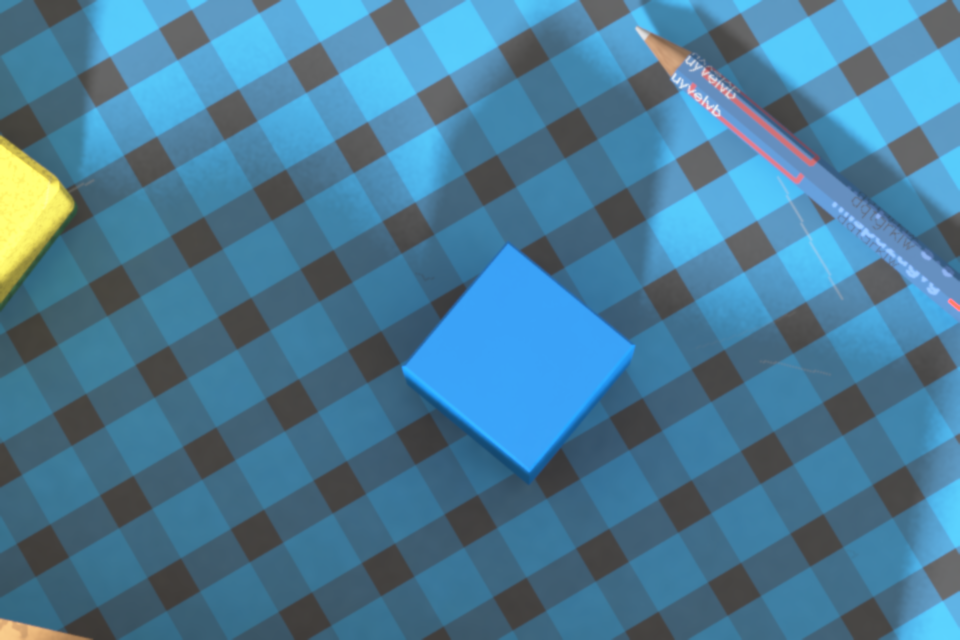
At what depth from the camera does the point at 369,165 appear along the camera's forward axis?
34.81 inches

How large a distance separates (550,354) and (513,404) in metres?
0.015

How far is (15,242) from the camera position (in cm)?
84.5

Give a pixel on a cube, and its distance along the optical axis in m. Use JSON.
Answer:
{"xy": [518, 362], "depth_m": 0.837}

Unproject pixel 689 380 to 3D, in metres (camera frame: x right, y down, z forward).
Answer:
(0.053, 0.015, 0.876)

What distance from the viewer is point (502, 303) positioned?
839mm

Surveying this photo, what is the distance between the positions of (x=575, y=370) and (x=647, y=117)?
0.270 ft

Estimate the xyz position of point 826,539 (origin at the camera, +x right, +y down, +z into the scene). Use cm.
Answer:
(8.7, 5.5, 87.1)

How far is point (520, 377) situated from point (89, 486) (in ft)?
0.385

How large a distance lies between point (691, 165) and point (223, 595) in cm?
16.0

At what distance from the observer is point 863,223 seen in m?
0.872

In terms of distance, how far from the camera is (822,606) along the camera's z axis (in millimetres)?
869

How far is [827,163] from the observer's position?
878 millimetres

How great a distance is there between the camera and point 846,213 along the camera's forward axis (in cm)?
87.3

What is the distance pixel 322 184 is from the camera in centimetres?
88.4
